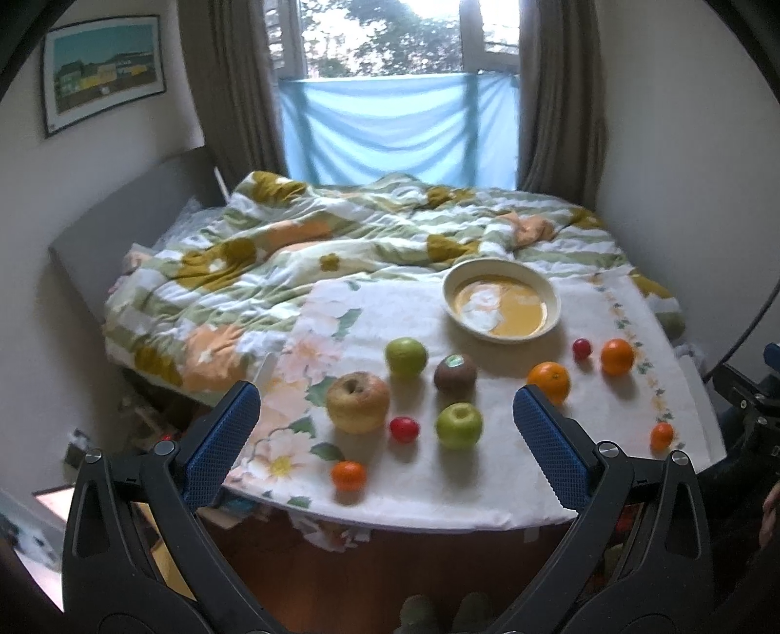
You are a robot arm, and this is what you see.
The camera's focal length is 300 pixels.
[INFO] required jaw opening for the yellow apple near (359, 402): 6.9 centimetres
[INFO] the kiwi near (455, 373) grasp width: 5.2 centimetres
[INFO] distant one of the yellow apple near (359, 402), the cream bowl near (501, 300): the cream bowl
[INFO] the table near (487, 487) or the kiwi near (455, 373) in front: the table
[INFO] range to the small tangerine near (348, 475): 26.0 centimetres
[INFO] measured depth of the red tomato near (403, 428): 30.5 centimetres
